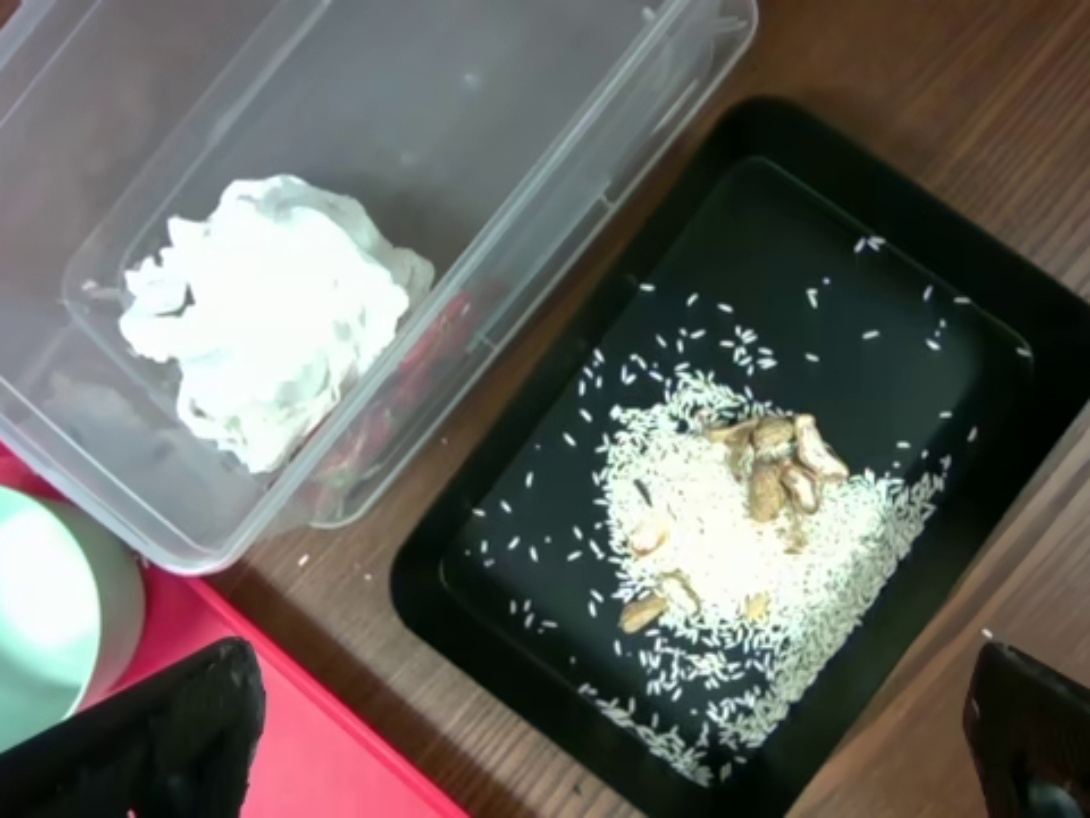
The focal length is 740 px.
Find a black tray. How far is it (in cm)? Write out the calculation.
Location: (970, 387)
Edges: (551, 735), (946, 208)
Span in the image = sqrt((946 - 551)^2 + (735 - 208)^2) = 659 px
Physical span: about 27.2 cm
Depth = focal length * physical span / span in the image = 740 * 27.2 / 659 = 30.5 cm
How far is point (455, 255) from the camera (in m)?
0.344
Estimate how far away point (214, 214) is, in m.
0.334
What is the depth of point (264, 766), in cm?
33.6
